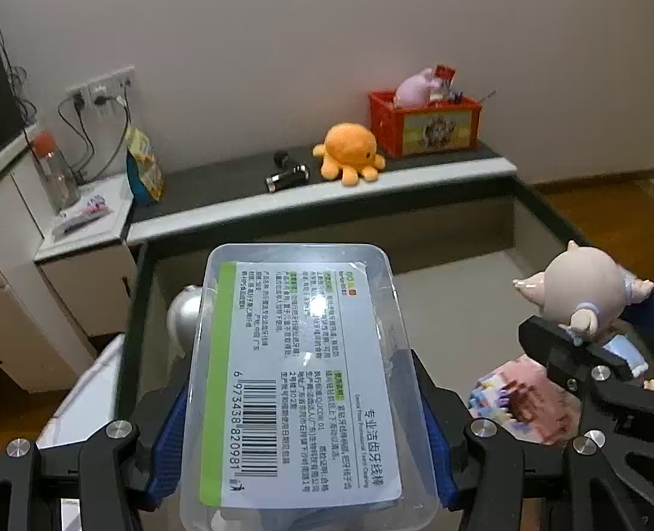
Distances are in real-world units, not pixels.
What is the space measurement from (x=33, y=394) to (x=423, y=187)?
1.35 metres

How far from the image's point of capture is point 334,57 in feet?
3.35

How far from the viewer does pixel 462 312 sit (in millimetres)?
229

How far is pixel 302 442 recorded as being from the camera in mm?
73

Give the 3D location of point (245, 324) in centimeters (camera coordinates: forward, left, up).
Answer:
(9.0, 2.0, -1.5)

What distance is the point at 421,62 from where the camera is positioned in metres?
1.09

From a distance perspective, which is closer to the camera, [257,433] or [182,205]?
[257,433]

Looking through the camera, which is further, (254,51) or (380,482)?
(254,51)

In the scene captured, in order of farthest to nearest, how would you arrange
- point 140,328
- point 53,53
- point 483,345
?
point 53,53
point 483,345
point 140,328

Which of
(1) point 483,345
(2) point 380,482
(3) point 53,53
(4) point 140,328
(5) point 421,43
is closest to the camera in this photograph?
(2) point 380,482

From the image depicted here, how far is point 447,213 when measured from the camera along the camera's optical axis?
10.06 inches

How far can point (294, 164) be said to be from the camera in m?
1.02

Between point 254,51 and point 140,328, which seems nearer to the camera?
point 140,328

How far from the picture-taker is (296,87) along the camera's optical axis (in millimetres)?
1059

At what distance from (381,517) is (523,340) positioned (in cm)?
8.7

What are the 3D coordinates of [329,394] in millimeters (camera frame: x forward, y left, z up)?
(82, -1, -30)

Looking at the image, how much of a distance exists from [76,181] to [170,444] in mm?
1283

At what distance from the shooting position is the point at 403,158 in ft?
3.49

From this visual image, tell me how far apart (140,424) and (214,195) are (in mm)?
961

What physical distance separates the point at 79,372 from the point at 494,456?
3.897ft

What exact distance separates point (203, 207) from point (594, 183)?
81.01 inches

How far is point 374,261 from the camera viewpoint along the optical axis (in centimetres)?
10.9

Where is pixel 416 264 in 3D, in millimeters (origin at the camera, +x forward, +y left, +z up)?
(263, -66, 1)
